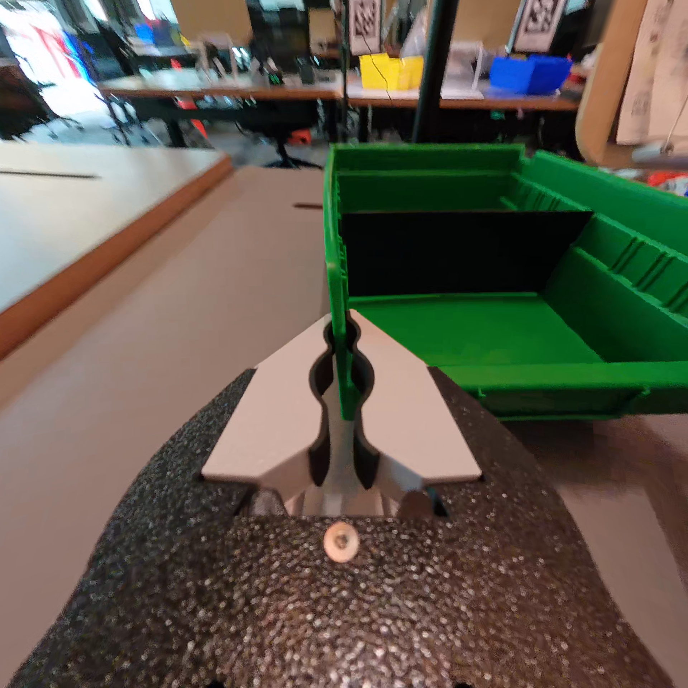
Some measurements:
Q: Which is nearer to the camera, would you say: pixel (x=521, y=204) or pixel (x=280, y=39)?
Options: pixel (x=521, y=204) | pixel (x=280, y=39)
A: pixel (x=521, y=204)
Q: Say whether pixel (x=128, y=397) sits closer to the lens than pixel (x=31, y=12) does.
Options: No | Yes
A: Yes
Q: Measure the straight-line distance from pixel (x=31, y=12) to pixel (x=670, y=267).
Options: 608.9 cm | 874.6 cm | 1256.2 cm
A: 608.9 cm
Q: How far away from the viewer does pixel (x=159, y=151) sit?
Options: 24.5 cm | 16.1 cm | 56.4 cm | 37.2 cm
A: 56.4 cm
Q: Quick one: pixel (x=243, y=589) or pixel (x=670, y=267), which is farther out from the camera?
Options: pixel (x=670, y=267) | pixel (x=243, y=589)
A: pixel (x=670, y=267)
